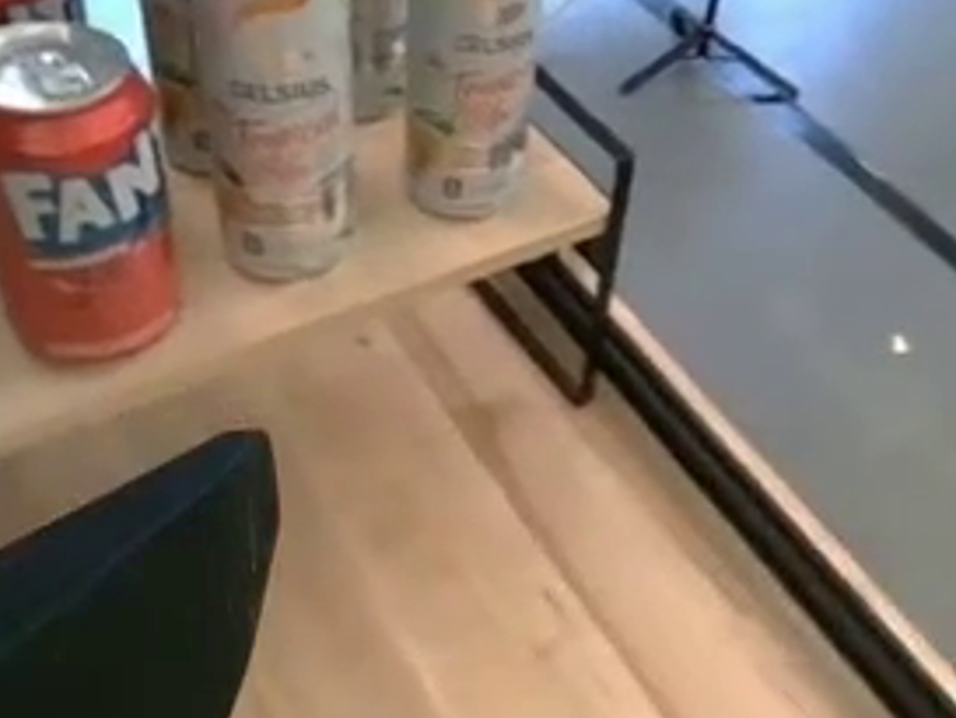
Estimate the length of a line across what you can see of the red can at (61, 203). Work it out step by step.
Physical span ≈ 12.6 cm
Edge pixels: (39, 21), (81, 358)
Span in pixels = √((81 − 39)² + (358 − 21)²) = 340 px
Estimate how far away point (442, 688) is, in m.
0.523
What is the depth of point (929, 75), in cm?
270.9
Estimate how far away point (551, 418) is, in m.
0.650
